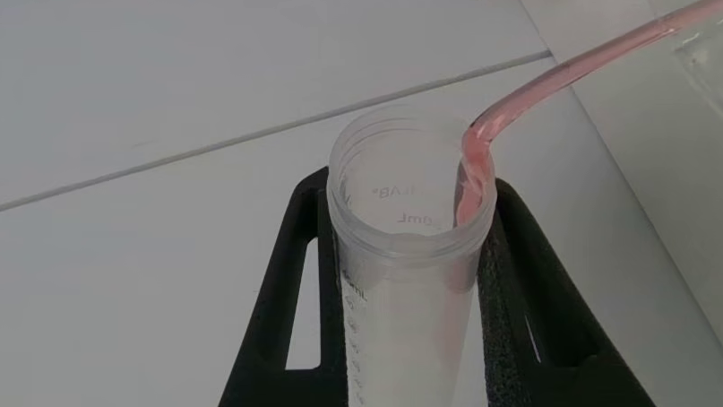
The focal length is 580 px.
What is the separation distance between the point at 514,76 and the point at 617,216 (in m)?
0.12

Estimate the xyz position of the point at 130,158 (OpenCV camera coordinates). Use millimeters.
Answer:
(-156, -30, 390)

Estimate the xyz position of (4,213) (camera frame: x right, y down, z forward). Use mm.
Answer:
(-235, 7, 378)

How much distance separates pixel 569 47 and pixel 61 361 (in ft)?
1.21

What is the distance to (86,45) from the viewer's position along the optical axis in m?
0.44

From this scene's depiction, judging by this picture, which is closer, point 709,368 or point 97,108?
point 709,368

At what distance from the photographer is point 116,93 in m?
0.41

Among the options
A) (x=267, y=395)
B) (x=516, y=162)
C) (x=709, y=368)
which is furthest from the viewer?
(x=516, y=162)

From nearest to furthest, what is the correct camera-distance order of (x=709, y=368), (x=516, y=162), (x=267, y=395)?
(x=267, y=395), (x=709, y=368), (x=516, y=162)

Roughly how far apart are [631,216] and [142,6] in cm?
38.4

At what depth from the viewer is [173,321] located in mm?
341

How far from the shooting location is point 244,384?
78 mm

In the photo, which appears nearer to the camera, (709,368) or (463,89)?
(709,368)

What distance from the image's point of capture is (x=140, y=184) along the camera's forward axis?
0.38 metres

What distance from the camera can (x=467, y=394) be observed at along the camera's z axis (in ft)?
0.98

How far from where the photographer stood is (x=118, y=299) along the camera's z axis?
0.35 m

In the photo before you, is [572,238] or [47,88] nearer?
[572,238]

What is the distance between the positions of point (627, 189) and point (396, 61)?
0.579 feet

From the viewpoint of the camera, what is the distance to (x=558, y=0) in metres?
0.37

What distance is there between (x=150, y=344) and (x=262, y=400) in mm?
288

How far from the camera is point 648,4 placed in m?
0.30

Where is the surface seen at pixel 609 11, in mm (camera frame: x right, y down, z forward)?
(141, -109, 328)

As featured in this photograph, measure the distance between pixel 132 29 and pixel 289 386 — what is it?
1.404 ft
